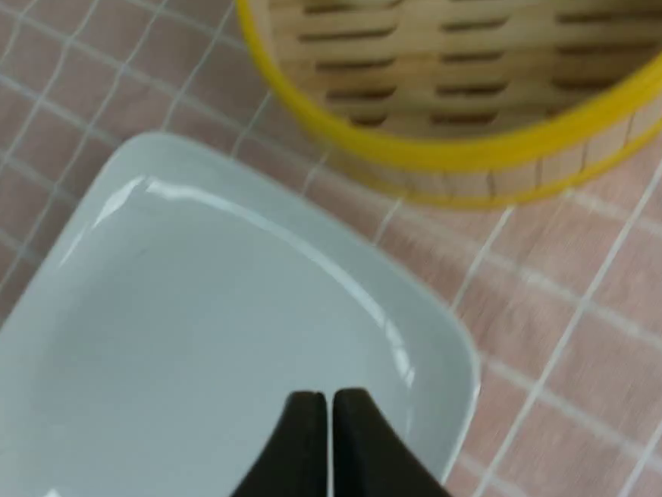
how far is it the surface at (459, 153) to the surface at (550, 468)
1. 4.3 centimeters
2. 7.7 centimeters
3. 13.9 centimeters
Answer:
3.
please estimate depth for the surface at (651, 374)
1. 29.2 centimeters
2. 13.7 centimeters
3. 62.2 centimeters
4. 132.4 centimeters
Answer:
1.
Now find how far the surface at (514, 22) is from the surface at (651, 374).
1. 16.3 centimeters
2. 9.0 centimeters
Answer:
1.
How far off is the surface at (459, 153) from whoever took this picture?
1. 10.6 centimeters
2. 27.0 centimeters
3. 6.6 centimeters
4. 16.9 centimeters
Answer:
2.
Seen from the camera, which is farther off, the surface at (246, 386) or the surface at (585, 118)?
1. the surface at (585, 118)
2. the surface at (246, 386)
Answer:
2.
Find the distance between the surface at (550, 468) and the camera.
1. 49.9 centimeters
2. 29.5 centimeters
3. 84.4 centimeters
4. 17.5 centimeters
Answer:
2.
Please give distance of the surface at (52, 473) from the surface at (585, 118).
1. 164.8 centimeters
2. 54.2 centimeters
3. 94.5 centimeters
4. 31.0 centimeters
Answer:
4.
